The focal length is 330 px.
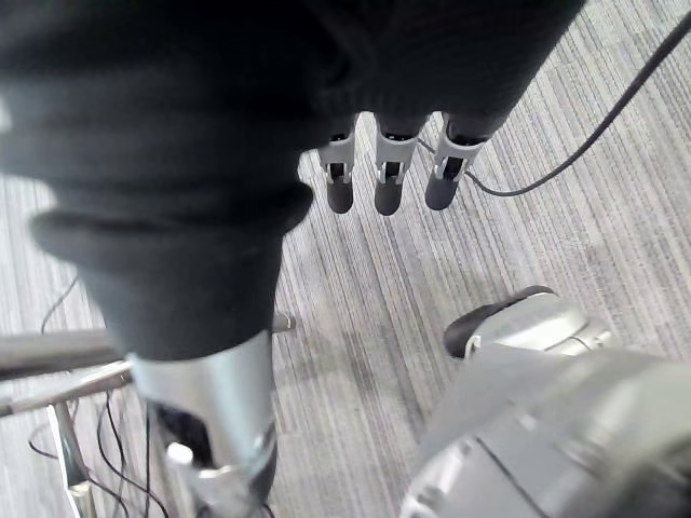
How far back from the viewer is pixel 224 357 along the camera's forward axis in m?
0.075

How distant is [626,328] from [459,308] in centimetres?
23.6

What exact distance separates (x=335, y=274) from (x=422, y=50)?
0.571 meters

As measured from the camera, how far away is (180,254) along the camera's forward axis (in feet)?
0.200

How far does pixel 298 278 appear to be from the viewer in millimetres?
650

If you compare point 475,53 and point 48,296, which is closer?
point 475,53

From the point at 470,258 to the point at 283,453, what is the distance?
506mm

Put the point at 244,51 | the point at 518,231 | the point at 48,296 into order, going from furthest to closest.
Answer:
1. the point at 48,296
2. the point at 518,231
3. the point at 244,51

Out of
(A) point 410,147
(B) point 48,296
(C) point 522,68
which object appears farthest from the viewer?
(B) point 48,296

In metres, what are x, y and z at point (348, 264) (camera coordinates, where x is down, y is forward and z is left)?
(-0.013, 0.621, -0.024)

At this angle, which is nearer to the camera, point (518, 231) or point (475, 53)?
point (475, 53)

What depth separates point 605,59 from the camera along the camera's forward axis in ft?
1.690

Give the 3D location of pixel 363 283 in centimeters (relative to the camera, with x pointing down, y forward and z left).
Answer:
(2.2, 61.0, -5.2)

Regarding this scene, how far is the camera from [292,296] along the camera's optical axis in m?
0.652

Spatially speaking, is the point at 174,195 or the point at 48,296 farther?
the point at 48,296

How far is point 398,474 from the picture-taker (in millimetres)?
569

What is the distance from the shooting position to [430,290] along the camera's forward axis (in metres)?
0.574

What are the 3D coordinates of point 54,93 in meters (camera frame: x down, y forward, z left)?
(-0.024, 0.044, 0.038)

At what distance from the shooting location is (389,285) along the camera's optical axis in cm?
59.5

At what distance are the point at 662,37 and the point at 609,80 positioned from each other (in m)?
0.104

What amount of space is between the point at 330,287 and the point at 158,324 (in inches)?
22.07

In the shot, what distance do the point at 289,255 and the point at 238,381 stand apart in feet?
1.923

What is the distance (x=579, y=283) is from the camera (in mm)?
509
